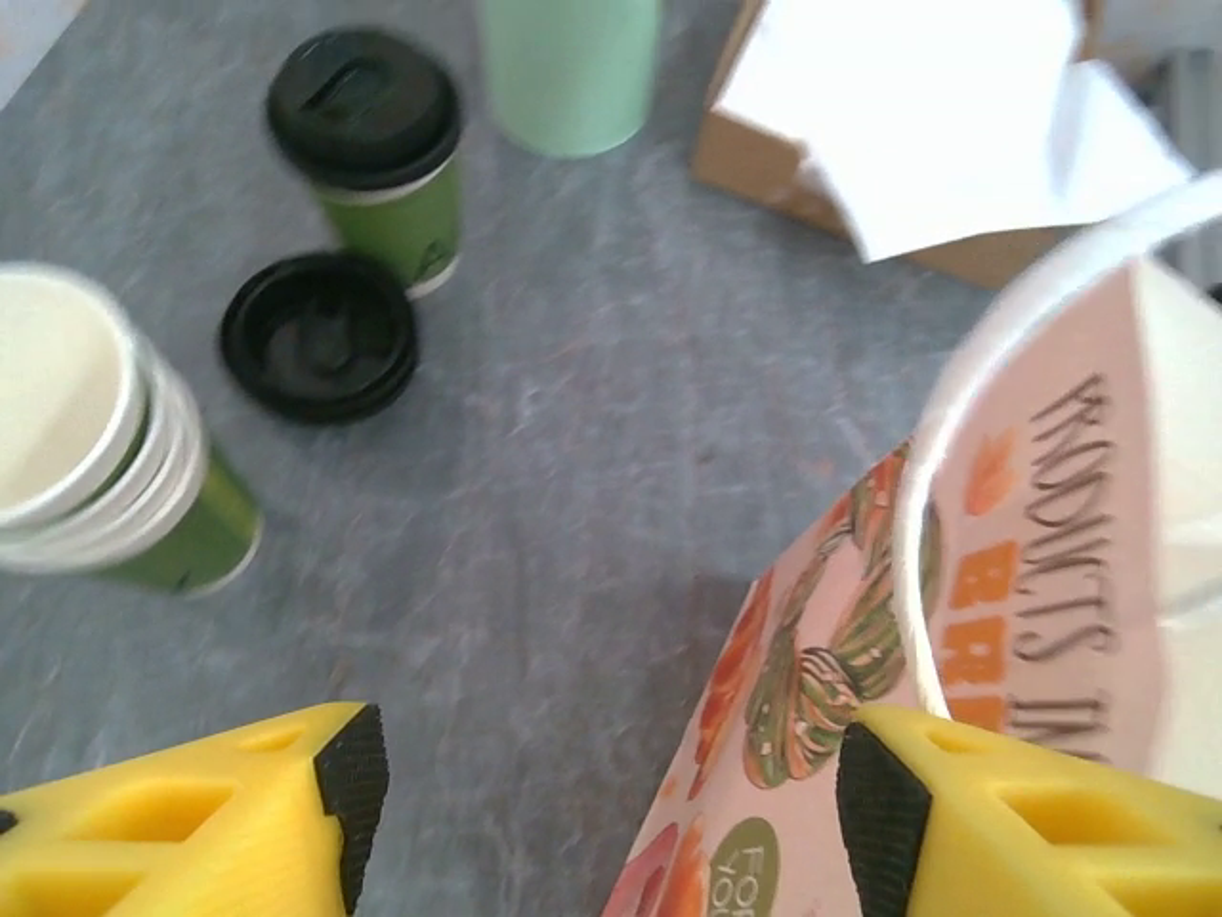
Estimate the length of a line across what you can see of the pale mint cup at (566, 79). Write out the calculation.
Actual size ≈ 10.3 cm
Endpoints: (485, 79), (653, 79)
Size in the image = 653 − 485 = 168 px
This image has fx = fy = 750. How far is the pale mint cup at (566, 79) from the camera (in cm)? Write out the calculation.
Distance = focal length × actual size / size in the image = 750 × 10.3 / 168 = 46.0 cm
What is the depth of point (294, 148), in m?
0.33
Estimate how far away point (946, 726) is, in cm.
8.2
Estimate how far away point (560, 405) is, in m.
0.41
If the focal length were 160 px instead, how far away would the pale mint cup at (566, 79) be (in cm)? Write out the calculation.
Distance = focal length × actual size / size in the image = 160 × 10.3 / 168 = 9.8 cm
